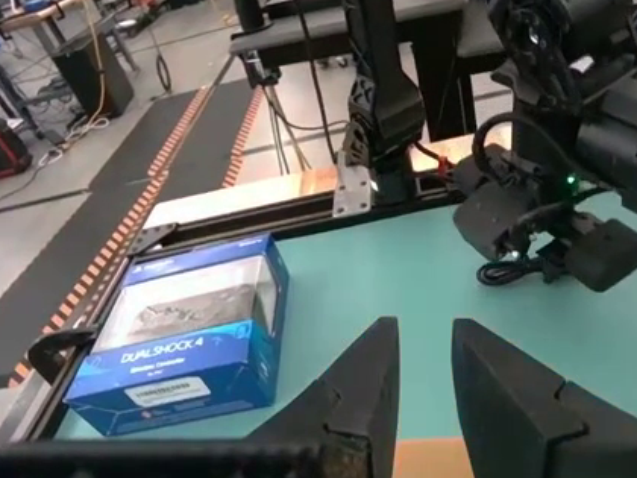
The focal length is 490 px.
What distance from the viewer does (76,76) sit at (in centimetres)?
392.2

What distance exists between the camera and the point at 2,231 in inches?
120.12

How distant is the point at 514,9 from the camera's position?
30.2 cm

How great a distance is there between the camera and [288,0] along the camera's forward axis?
1.020 m

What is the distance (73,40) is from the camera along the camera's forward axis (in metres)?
4.073

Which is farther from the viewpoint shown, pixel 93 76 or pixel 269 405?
pixel 93 76

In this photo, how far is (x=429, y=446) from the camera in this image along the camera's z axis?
14.09 inches

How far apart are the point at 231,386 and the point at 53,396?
0.792 ft

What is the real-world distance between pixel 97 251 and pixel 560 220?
2502 mm

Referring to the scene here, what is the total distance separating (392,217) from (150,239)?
35.6cm

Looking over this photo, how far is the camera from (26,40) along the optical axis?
4.423 m

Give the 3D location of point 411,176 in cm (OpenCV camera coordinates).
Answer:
(11.9, -7.9, 61.4)

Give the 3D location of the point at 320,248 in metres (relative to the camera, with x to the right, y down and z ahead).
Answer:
(0.005, 0.012, 0.639)

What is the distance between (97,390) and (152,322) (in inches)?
3.17

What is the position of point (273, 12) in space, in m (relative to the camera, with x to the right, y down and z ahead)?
(-0.087, -0.457, 1.021)

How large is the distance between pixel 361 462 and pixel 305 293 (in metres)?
0.537

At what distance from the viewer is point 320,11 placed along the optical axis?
0.974 meters

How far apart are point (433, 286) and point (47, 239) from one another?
108.73 inches

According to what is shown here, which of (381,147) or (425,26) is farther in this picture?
(425,26)

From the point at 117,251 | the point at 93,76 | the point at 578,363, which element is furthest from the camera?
the point at 93,76

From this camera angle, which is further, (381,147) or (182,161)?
(182,161)

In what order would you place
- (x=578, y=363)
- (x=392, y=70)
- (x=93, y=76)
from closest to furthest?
(x=578, y=363) < (x=392, y=70) < (x=93, y=76)

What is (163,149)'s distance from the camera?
3.324 meters
